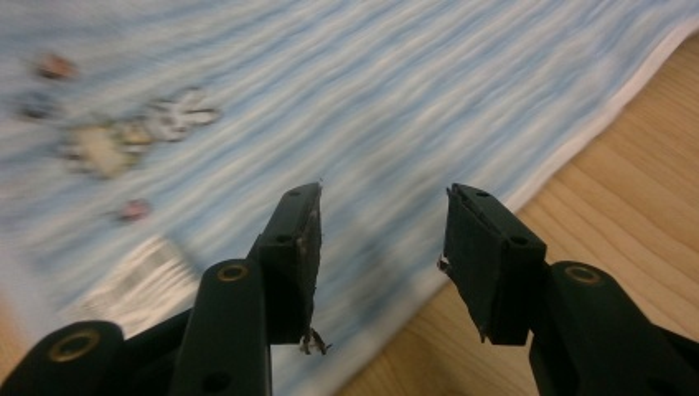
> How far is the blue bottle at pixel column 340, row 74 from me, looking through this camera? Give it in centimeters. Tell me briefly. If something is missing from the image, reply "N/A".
N/A
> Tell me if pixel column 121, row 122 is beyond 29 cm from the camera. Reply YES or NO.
NO.
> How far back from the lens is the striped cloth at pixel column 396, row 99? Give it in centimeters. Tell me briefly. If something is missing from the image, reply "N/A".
The camera is 17.3 cm from the striped cloth at pixel column 396, row 99.
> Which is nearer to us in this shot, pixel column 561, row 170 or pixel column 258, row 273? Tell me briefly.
That's pixel column 258, row 273.
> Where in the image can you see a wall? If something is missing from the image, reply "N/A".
N/A
